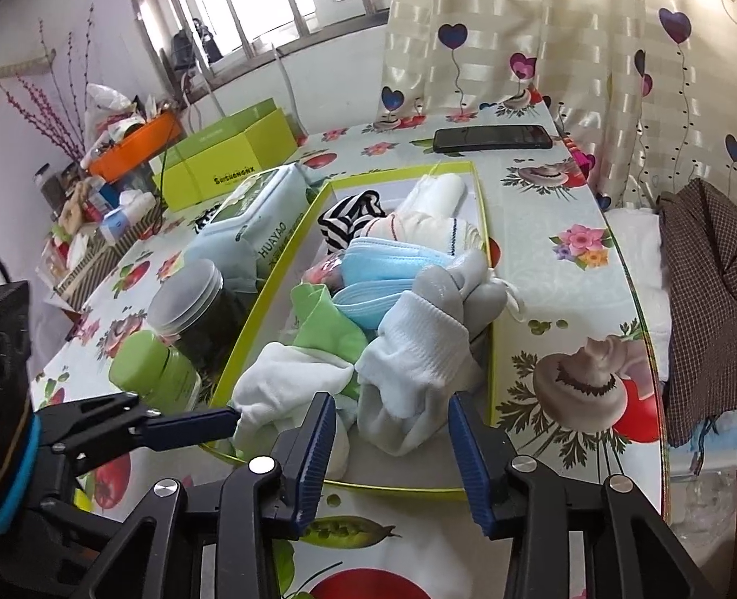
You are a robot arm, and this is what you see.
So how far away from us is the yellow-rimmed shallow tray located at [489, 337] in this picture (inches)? 6.7
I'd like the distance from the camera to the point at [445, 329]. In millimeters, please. 139
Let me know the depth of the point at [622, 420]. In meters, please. 0.125
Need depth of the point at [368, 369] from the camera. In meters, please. 0.148
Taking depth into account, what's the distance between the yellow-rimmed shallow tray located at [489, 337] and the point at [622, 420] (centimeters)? 8.8
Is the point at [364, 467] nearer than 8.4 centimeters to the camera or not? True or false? false
